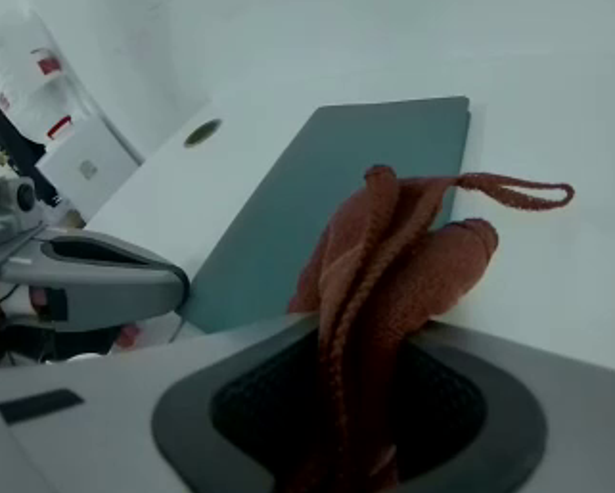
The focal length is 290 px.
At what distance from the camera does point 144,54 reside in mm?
507

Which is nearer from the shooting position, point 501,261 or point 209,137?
point 501,261

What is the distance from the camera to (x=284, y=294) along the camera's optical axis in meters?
0.167

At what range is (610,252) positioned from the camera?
0.329 feet

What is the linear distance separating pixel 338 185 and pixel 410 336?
131mm

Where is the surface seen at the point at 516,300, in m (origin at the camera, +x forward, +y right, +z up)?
(0.119, 0.098, -0.031)

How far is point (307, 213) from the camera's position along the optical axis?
0.193 meters

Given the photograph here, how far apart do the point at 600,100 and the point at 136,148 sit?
1246 mm

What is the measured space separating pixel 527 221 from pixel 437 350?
0.359ft

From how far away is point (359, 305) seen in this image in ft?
0.296

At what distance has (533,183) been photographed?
12.6 centimetres

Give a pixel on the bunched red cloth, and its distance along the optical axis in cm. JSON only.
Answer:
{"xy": [389, 246], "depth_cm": 9.6}

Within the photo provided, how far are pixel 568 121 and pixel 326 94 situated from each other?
0.259m

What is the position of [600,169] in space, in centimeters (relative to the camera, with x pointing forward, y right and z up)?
(11.7, 17.7, 3.7)

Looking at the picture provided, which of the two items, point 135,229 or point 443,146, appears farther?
point 135,229

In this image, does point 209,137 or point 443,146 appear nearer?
point 443,146

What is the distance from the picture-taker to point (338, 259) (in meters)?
0.105

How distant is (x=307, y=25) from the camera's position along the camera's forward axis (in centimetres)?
29.0
